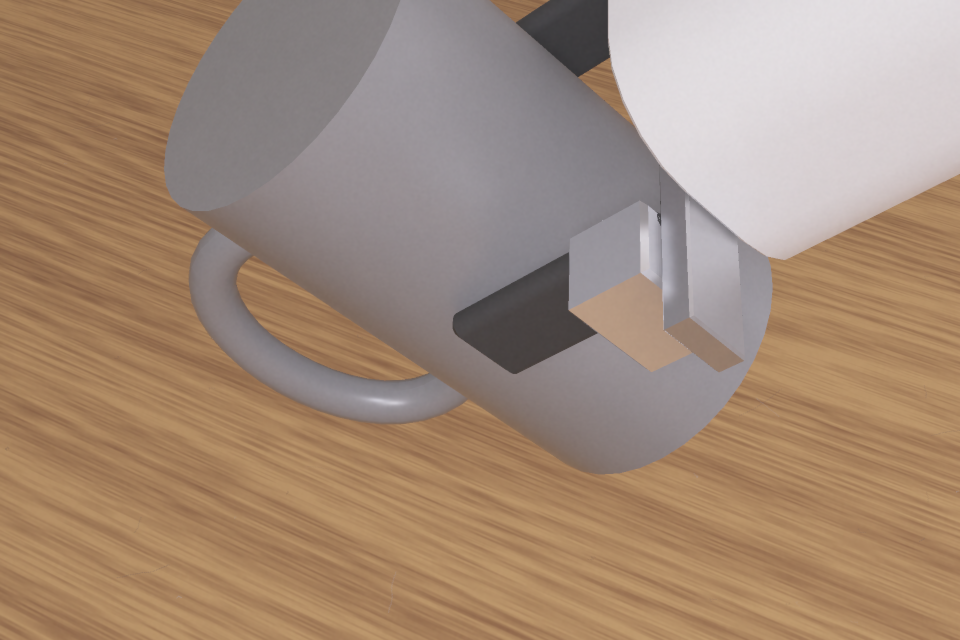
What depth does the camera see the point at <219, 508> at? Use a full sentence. The point at <219, 508> appears at a camera distance of 29.3 inches.
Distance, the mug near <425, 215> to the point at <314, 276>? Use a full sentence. Measured in 3D, the distance from the mug near <425, 215> to the point at <314, 276> is 1.0 inches.
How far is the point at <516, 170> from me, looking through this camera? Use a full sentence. From the look of it, the point at <516, 170> is 11.7 inches from the camera.
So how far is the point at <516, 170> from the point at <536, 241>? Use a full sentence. The actual distance between the point at <516, 170> and the point at <536, 241> is close to 0.6 inches.
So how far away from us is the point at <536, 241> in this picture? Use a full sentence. The point at <536, 241> has a depth from the camera of 11.9 inches.
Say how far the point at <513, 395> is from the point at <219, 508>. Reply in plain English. Straight-line distance, the point at <513, 395> to the point at <219, 508>: 17.3 inches.
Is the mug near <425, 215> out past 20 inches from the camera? nope
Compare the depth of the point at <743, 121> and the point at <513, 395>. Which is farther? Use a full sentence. Of the point at <743, 121> and the point at <513, 395>, the one with the larger depth is the point at <513, 395>.
